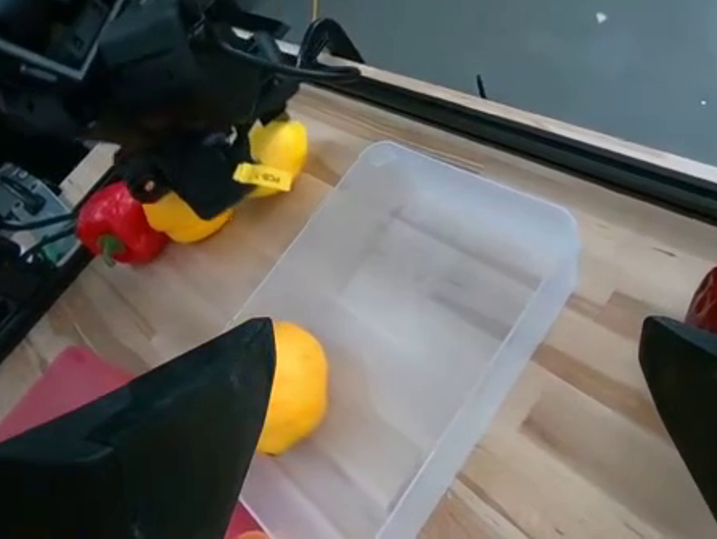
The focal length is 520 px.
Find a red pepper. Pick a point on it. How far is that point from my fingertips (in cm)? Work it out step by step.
Where the fingertips would meet: at (469, 341), depth ≈ 10.9 cm
Red pepper: at (118, 235), depth ≈ 51.5 cm
Ahead = object depth - fingertip depth = 51.5 - 10.9 = 40.6 cm
Right of the fingertips ≈ -31.1 cm
Down from the fingertips ≈ -3.5 cm
Distance = √(ahead² + right² + down²) = √(40.6² + (-31.1)² + (-3.5)²) = 51.3 cm
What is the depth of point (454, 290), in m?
0.40
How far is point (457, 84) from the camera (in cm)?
174.9
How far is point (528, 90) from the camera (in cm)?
162.1
